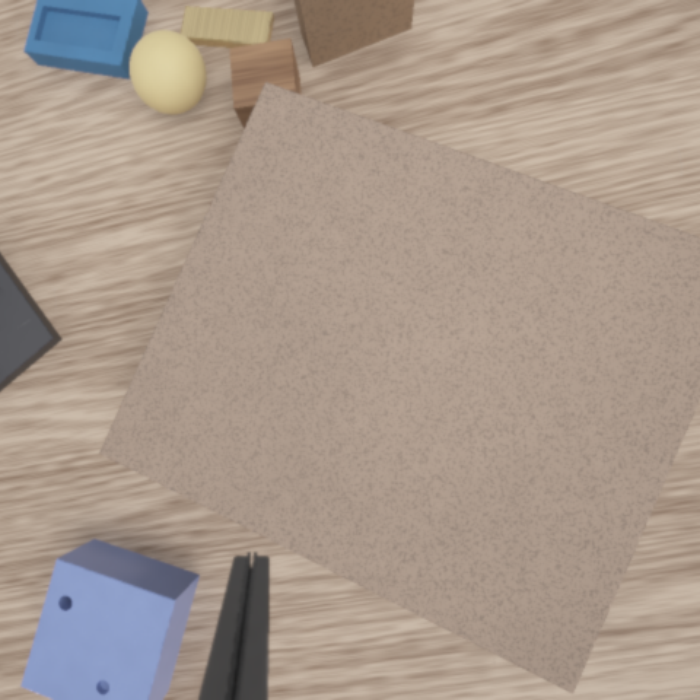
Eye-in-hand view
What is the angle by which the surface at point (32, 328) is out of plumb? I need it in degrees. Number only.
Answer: 90
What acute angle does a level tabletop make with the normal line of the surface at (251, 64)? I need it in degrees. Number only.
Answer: 90
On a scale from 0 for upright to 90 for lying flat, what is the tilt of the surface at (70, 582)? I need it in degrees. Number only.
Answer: 90
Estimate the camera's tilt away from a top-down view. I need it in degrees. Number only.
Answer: 5
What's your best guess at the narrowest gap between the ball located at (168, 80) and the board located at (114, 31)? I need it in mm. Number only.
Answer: 15
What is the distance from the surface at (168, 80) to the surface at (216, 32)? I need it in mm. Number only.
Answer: 57
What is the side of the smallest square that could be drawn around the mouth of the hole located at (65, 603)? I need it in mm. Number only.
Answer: 8
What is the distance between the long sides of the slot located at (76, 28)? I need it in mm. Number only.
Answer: 22
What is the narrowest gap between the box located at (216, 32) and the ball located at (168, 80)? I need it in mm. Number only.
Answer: 13
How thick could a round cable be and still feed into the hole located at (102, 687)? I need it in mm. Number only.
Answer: 7
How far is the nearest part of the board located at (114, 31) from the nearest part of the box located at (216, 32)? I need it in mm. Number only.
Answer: 26
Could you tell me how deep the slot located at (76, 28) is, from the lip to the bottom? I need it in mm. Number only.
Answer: 5
